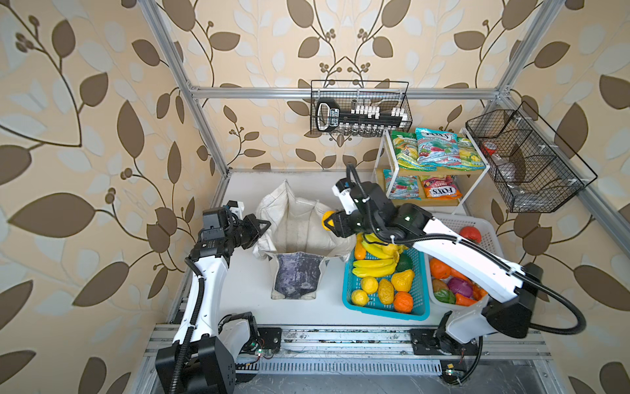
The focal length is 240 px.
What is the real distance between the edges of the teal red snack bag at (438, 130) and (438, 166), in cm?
14.6
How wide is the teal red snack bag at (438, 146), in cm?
13.3
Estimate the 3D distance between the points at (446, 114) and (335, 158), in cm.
52.4
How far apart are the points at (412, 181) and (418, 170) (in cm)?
17.8
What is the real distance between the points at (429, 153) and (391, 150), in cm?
11.5
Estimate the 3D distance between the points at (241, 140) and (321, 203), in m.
0.583
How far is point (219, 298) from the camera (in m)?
0.489
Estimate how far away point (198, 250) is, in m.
0.552
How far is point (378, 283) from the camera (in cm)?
83.6
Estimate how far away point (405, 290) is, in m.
0.815
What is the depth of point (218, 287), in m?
0.497
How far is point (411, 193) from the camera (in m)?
0.895
